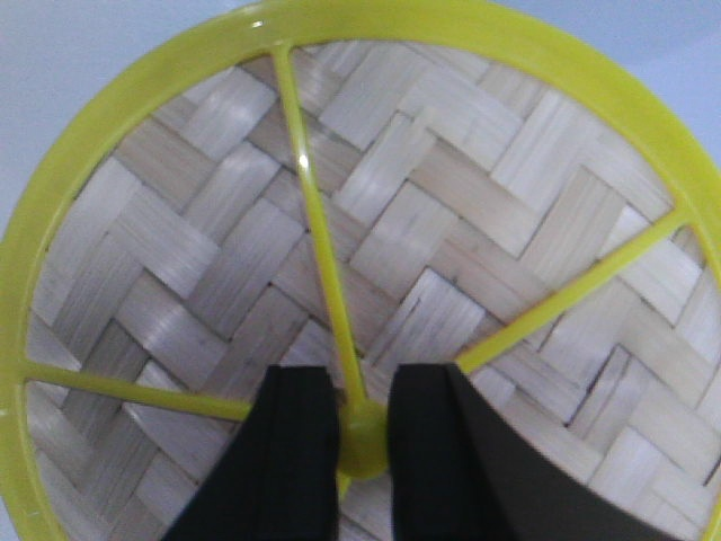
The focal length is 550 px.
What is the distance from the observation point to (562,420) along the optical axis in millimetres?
150

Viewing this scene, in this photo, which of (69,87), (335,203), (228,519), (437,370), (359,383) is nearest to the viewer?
(228,519)

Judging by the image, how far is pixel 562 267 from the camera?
0.16 meters

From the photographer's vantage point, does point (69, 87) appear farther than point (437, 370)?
Yes

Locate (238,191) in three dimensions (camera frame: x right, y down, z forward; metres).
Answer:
(-0.034, -0.019, 0.161)

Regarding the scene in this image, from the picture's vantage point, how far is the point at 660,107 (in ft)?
0.55

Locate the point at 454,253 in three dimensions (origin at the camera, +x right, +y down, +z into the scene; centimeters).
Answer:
(2.8, -0.1, 15.8)

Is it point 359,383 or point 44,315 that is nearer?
point 359,383

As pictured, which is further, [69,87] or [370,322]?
[69,87]

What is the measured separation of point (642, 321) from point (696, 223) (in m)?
0.04

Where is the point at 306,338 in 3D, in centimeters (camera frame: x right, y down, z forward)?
(-1.3, 2.2, 15.0)

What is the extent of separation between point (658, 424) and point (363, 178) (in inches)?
4.18

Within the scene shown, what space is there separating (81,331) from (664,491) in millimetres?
165

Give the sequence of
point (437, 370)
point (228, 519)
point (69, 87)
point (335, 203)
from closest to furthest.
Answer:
point (228, 519), point (437, 370), point (335, 203), point (69, 87)

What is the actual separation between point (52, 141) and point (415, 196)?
0.20 metres

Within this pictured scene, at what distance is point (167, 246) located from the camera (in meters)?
0.16

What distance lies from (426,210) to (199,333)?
0.07 meters

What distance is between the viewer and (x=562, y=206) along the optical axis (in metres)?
0.16

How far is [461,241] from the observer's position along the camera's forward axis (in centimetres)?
15.9

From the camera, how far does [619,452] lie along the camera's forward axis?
14.9 centimetres

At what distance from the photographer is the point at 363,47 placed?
170mm

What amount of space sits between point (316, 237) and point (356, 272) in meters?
0.01

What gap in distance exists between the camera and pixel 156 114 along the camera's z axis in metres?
0.17
